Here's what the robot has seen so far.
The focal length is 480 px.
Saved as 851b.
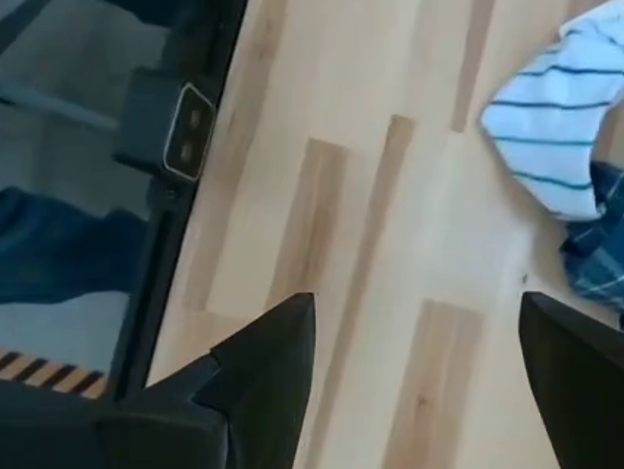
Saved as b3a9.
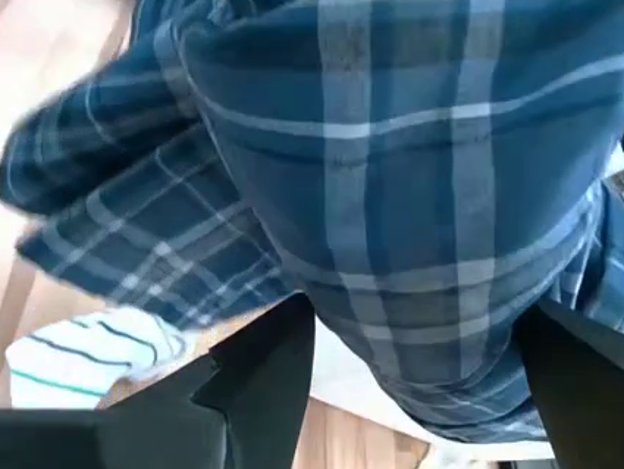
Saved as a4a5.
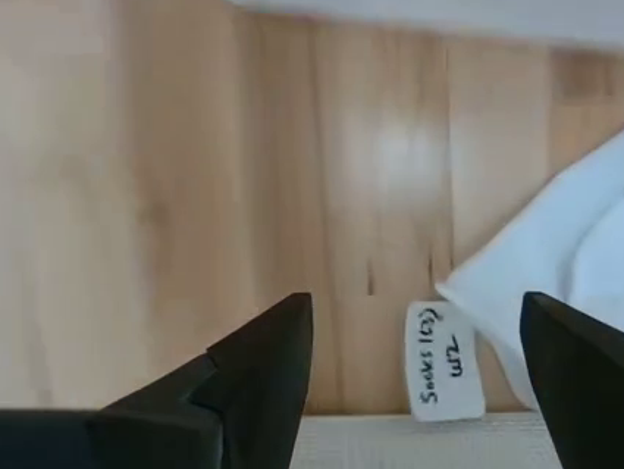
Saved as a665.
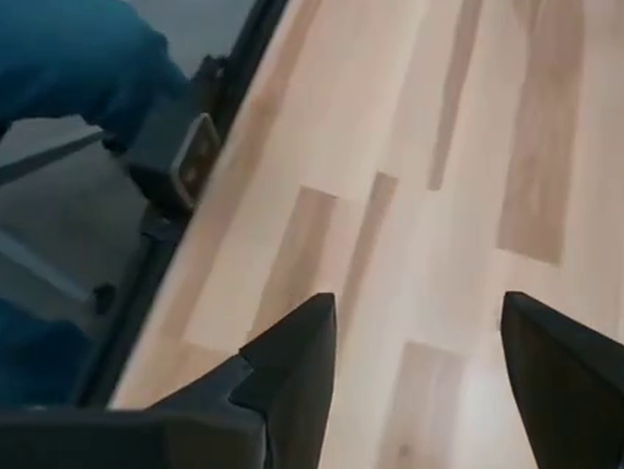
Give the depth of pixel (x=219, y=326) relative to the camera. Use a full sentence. In this image, the depth of pixel (x=219, y=326) is roughly 275 mm.
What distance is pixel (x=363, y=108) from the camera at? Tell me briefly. The camera is separated from pixel (x=363, y=108) by 329 mm.
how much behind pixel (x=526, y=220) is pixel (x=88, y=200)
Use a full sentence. Compared with pixel (x=526, y=220), pixel (x=88, y=200) is farther from the lens by 863 mm.
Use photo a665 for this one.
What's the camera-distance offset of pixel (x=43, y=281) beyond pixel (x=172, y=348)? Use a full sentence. Pixel (x=43, y=281) sits deeper in the scene than pixel (x=172, y=348), by 825 mm.
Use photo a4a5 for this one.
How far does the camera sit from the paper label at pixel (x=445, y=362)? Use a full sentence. In camera coordinates, the paper label at pixel (x=445, y=362) has a depth of 193 mm.
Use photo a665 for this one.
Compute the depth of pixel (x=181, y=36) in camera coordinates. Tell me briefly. The camera is separated from pixel (x=181, y=36) by 1344 mm.
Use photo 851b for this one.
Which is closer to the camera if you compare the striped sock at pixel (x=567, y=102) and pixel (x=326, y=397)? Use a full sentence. Of pixel (x=326, y=397) and the striped sock at pixel (x=567, y=102), the one nearer the lens is the striped sock at pixel (x=567, y=102).
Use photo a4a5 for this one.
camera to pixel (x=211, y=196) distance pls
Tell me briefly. The depth at pixel (x=211, y=196) is 194 mm.
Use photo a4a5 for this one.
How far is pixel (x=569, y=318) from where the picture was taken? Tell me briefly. The camera sees pixel (x=569, y=318) at a depth of 83 mm.
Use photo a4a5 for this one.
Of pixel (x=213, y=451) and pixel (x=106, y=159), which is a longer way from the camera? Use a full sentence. Comparing how far pixel (x=213, y=451) and pixel (x=106, y=159) are from the camera, the farther is pixel (x=106, y=159).
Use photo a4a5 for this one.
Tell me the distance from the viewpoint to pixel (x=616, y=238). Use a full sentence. The estimated depth of pixel (x=616, y=238) from the camera is 195 mm.
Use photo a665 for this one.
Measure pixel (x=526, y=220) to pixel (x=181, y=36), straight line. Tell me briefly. The distance from pixel (x=526, y=220) to pixel (x=181, y=36) is 1266 mm.
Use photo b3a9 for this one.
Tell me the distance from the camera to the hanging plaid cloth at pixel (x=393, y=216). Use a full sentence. The hanging plaid cloth at pixel (x=393, y=216) is at a depth of 76 mm.
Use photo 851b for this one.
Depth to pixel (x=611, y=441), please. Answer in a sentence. The distance between the camera and pixel (x=611, y=441) comes out to 65 mm.
